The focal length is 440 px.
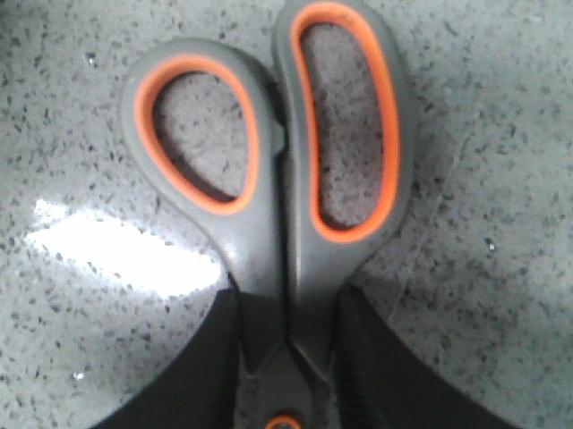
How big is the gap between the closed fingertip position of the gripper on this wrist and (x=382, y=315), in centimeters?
3.1

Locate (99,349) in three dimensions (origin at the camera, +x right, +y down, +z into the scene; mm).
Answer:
(-56, 43, 130)

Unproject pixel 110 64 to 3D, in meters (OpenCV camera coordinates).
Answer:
(-0.052, -0.041, 0.129)

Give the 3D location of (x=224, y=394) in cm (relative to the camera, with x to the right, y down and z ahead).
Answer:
(-1.2, 3.4, 8.0)

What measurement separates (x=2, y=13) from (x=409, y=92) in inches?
4.74

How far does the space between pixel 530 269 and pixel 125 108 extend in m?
0.127

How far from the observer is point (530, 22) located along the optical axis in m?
0.132

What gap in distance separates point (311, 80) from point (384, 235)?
50 millimetres

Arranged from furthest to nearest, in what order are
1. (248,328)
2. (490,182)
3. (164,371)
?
(490,182), (248,328), (164,371)

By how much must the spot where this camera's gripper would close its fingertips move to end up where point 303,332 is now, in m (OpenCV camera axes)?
(0.003, 0.001, -0.003)

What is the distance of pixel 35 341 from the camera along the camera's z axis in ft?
0.426

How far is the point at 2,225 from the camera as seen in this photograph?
0.129 m

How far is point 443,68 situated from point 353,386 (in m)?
0.094

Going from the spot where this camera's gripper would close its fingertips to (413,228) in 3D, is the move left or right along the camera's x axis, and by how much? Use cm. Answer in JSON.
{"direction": "right", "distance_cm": 3.6}

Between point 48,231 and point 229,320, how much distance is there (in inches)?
2.68

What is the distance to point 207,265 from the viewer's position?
0.424ft

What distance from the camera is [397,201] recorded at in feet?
0.400

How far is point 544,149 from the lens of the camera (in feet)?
0.435

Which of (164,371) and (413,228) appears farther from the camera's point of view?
(413,228)

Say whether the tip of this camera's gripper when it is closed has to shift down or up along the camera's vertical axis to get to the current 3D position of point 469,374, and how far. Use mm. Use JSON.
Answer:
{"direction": "down", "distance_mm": 19}

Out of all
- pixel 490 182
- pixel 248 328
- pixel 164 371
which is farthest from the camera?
pixel 490 182

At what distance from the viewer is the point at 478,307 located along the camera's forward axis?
0.133 meters

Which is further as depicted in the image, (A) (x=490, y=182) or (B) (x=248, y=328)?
(A) (x=490, y=182)

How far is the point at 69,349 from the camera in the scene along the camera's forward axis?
13.0cm

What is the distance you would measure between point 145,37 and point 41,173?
50 mm

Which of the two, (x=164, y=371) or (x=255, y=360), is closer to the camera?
(x=164, y=371)

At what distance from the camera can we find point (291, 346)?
0.386 ft
